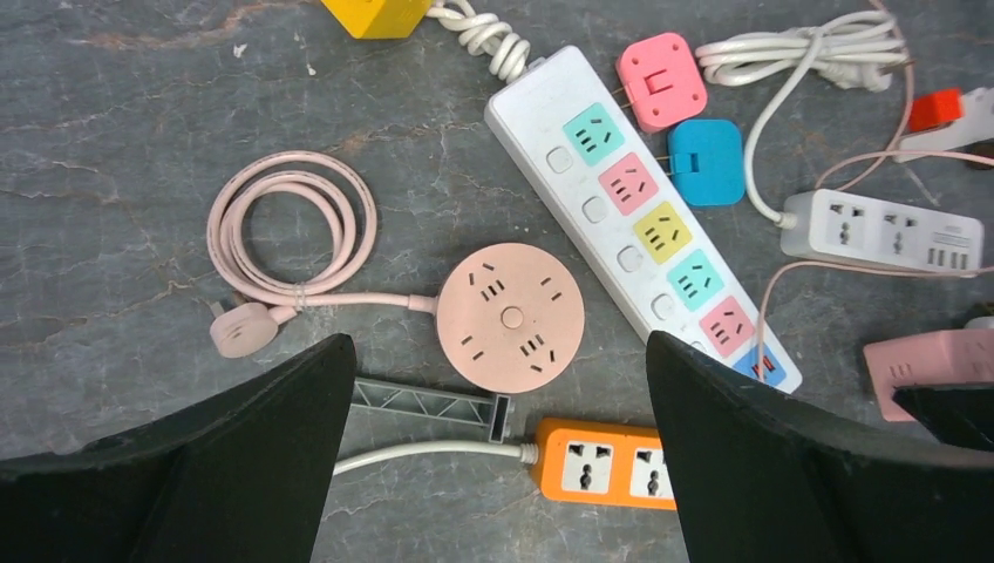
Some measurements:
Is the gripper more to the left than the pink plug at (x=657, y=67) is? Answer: Yep.
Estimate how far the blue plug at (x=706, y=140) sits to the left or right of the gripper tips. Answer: Right: 15.5 centimetres.
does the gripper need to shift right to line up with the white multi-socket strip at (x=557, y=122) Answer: Yep.
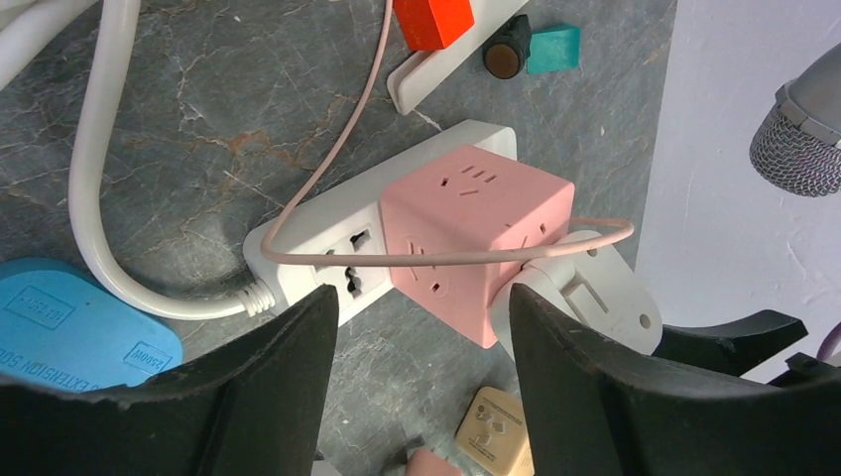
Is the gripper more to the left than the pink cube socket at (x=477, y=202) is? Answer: Yep.
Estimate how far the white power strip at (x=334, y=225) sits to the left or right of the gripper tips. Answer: Left: 3.6 centimetres.
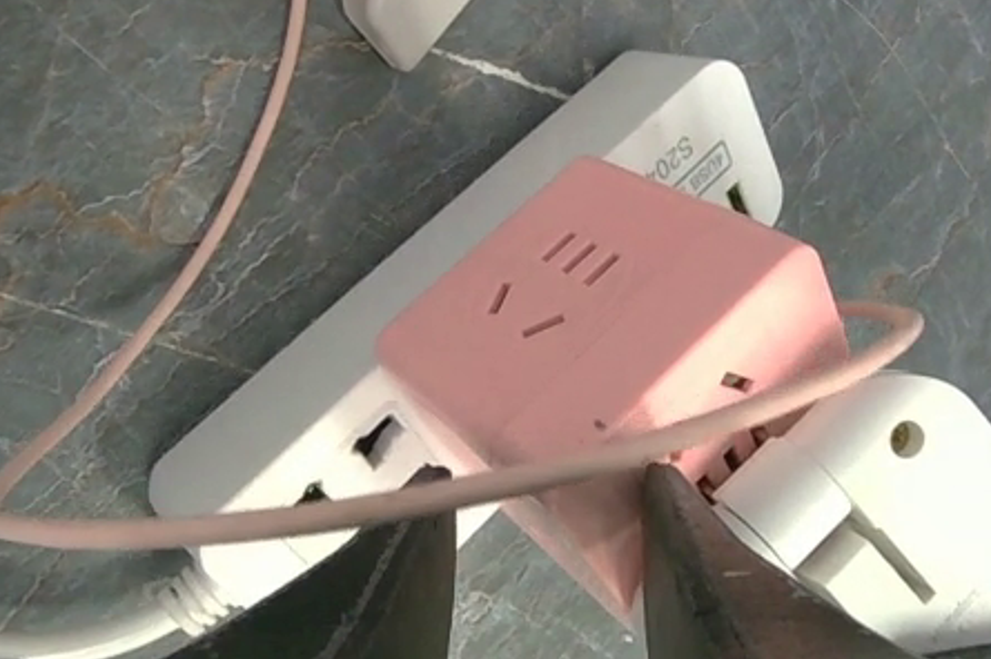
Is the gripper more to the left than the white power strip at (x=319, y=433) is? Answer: Nope.
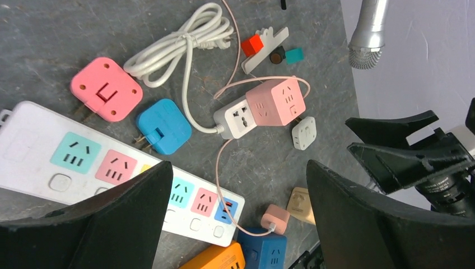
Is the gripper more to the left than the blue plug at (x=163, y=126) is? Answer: Nope.
